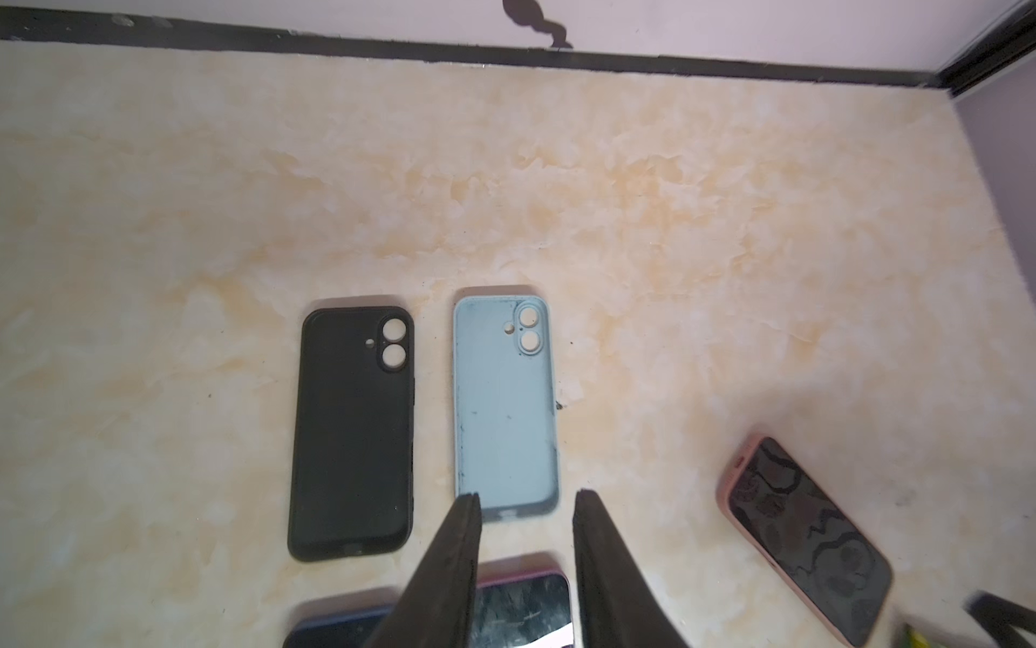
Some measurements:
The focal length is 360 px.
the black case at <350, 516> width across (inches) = 3.0
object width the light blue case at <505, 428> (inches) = 3.0
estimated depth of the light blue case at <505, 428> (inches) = 10.6
